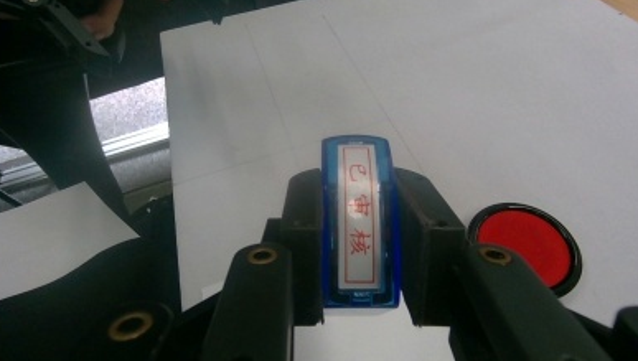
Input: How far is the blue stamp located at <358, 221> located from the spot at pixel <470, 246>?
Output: 2.8 cm
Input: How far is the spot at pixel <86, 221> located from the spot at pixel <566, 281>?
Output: 37.7 cm
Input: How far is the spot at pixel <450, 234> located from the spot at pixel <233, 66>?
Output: 37.3 cm
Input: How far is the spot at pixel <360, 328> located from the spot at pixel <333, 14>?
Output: 37.1 cm
